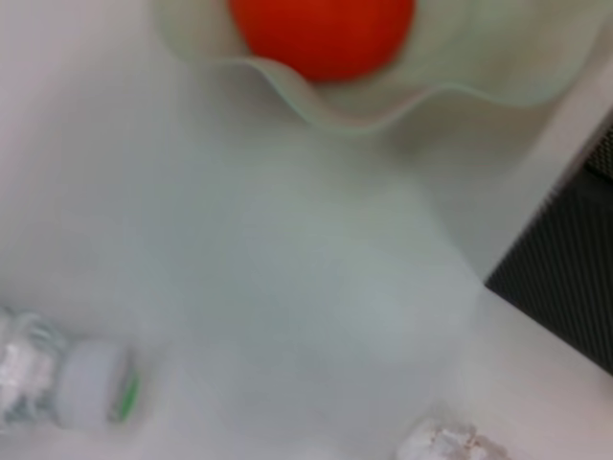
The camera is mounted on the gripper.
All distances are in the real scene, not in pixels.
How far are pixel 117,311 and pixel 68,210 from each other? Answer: 5.5 cm.
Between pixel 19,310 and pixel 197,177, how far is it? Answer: 9.6 cm.
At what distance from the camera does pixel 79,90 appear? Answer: 28.9 cm.
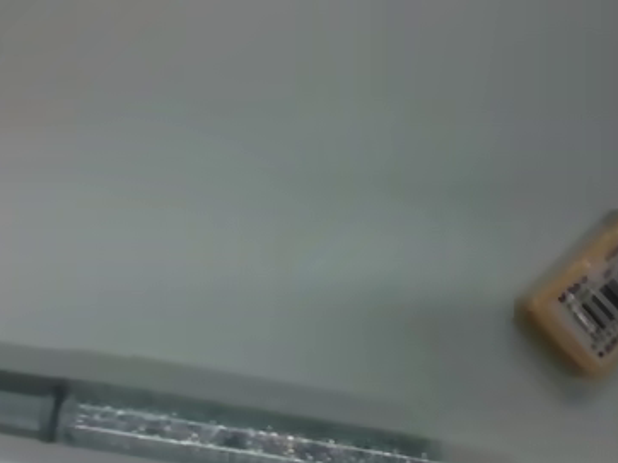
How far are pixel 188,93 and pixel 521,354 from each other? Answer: 9.3 cm.
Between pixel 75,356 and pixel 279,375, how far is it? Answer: 4.4 cm.
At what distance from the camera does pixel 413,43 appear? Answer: 23.2 cm.
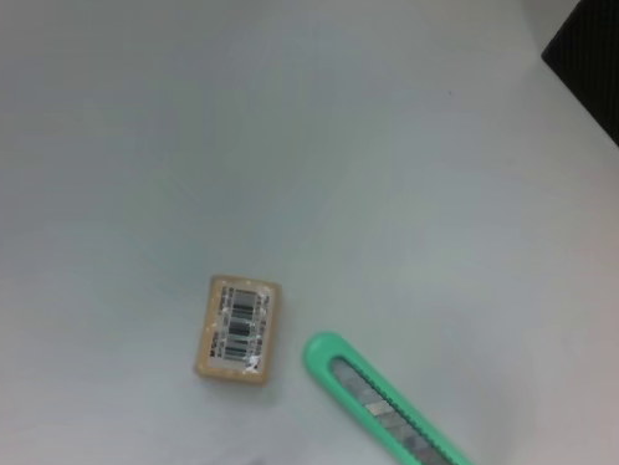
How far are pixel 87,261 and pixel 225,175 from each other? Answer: 5.4 cm.
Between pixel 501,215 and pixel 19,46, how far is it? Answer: 18.0 cm.
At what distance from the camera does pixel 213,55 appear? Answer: 27.0 cm.
